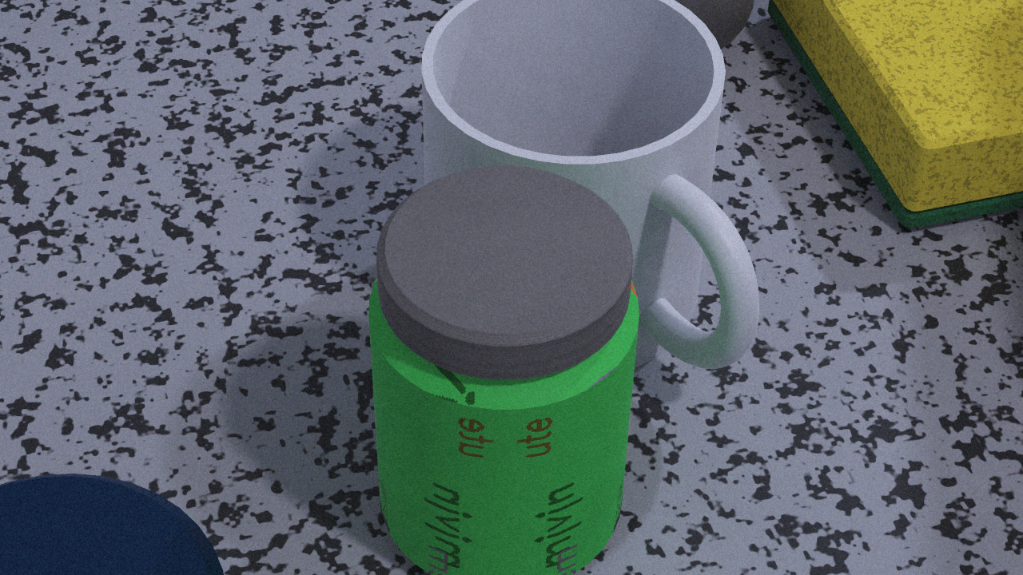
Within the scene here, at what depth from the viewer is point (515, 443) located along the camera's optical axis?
410mm

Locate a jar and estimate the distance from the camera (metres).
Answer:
[503, 372], 0.397 metres

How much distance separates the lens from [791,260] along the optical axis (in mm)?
544

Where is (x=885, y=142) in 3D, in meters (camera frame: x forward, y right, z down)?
(0.550, 0.113, -0.044)

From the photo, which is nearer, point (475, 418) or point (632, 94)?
point (475, 418)

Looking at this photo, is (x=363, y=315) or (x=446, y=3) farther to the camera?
(x=446, y=3)

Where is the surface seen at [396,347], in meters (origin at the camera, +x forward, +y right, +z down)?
(0.411, -0.026, 0.014)

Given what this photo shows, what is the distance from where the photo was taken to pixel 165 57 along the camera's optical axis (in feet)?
1.995

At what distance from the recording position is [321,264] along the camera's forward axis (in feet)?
1.773

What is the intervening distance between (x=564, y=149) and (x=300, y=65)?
10.8 cm

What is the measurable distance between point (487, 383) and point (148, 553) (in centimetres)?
9.2

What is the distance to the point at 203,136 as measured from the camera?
0.580 metres

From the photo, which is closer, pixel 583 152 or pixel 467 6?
pixel 467 6

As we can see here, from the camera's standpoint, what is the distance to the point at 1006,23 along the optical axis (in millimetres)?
566

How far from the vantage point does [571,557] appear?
0.450m

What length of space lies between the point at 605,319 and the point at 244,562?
12.7cm

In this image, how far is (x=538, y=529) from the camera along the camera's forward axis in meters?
0.435

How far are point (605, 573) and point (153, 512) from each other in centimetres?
11.5
